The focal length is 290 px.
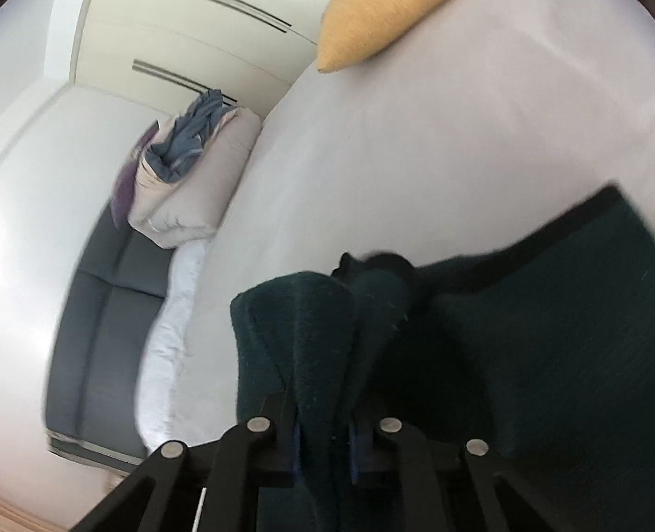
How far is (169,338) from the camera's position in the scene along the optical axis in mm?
1008

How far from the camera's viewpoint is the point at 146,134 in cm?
101.4

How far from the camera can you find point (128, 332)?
1.193 m

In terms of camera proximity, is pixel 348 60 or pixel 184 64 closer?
pixel 348 60

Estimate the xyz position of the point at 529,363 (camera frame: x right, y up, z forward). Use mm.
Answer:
(92, -41, 102)

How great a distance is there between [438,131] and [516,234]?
0.143 metres

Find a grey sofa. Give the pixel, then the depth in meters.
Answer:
(101, 336), 1.102 meters

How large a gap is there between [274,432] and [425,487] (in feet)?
0.158

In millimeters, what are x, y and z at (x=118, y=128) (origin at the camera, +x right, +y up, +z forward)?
(-1681, 1180, 1709)

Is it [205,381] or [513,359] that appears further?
[205,381]

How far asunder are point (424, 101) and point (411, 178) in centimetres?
11.3

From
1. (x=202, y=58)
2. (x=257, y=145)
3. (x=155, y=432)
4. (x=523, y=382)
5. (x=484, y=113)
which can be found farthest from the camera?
(x=202, y=58)

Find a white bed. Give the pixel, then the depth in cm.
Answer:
[438, 148], 22.4 cm

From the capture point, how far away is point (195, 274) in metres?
1.108

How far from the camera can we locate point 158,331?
1.065 meters

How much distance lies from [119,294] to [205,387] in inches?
42.36

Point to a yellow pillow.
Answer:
(381, 12)

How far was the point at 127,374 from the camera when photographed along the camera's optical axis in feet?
3.623

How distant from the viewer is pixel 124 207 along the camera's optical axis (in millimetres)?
1075

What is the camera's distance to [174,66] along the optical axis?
164.2 centimetres
